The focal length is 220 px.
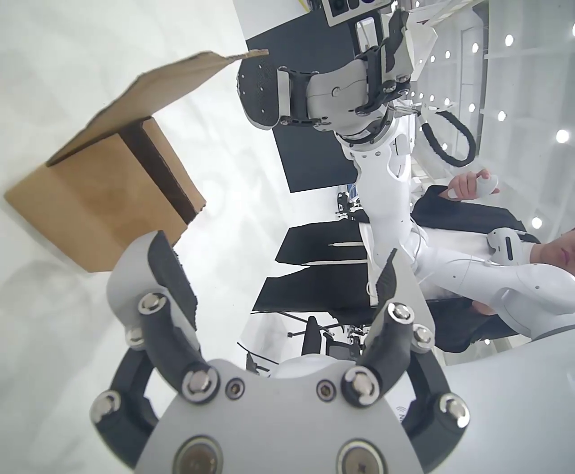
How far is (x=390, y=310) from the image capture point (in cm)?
7.9

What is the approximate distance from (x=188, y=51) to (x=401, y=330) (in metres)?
0.42

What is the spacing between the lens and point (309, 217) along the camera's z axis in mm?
3387

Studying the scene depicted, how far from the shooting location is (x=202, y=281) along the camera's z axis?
29.9 cm

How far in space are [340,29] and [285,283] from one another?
1.06 metres

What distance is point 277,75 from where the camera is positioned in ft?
0.60

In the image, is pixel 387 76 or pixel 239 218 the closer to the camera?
pixel 387 76

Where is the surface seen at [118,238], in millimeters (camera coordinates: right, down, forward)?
(-104, -1, 134)

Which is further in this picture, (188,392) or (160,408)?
(160,408)

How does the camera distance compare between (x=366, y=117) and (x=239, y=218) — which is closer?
(x=366, y=117)

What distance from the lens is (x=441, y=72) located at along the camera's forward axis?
5.72 metres

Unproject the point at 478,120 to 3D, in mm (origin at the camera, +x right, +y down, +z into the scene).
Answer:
(5703, -3467, 5740)

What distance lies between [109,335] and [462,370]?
1.569 ft

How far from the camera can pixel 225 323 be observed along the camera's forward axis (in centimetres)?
33.5

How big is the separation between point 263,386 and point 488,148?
8.44 metres

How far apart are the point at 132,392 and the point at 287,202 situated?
1.889 ft

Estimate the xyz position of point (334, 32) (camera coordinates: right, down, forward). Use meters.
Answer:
(0.211, -0.815, 0.792)

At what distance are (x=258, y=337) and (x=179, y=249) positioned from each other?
1.59 metres

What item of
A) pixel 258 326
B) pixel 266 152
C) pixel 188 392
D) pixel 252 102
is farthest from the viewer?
pixel 258 326

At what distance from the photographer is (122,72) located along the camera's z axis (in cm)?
21.1

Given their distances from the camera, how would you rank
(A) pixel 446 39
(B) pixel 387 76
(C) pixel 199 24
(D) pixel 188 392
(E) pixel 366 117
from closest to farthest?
(D) pixel 188 392 < (B) pixel 387 76 < (E) pixel 366 117 < (C) pixel 199 24 < (A) pixel 446 39

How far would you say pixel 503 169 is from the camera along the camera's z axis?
525.3 cm

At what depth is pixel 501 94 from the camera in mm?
4939
